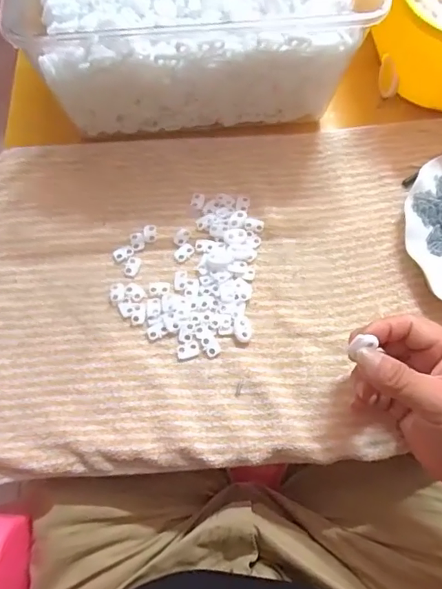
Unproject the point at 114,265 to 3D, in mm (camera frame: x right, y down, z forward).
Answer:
(-98, -26, 436)

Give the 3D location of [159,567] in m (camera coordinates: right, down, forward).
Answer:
(-0.050, 0.221, 0.383)

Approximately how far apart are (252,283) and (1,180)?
26.8cm

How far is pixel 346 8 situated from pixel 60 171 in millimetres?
303

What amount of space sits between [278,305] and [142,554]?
9.62 inches

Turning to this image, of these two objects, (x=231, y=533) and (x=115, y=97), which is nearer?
(x=231, y=533)

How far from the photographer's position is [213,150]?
48.7 centimetres

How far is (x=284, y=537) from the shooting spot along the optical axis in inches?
15.46

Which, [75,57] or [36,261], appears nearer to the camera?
[75,57]

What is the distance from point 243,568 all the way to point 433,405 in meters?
0.21

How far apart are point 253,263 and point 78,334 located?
0.17 meters

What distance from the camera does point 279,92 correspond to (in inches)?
17.39

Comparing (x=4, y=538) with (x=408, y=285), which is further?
(x=408, y=285)

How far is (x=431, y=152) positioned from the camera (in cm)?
48.7

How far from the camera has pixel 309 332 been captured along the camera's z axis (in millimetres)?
415

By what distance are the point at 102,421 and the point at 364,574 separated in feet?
0.83

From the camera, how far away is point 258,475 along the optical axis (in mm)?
524

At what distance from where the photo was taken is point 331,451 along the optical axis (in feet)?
1.24

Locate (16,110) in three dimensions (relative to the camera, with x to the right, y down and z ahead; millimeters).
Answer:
(-220, -198, 508)

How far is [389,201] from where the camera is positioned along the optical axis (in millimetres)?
463

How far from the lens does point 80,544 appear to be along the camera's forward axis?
39.5 centimetres
